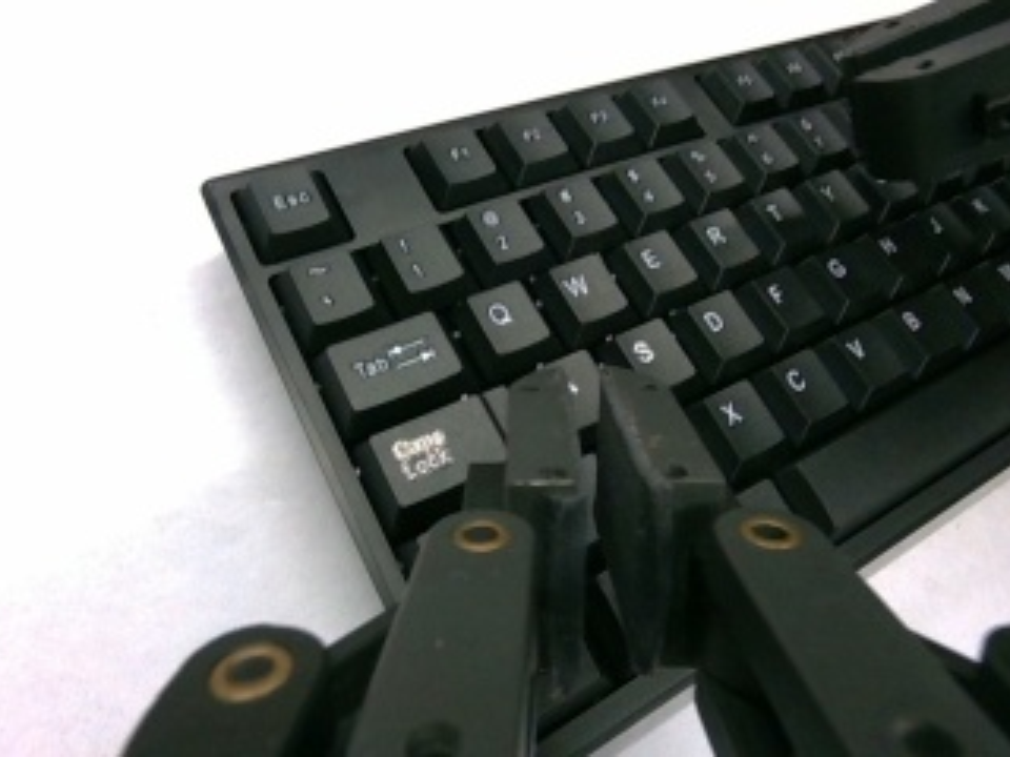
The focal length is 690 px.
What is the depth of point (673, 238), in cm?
15.8
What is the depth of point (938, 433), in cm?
14.6
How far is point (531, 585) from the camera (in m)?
0.063
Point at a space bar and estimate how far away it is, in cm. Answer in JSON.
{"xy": [910, 443], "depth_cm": 14.3}
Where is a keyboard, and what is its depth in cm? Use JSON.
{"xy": [645, 225], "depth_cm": 15.5}
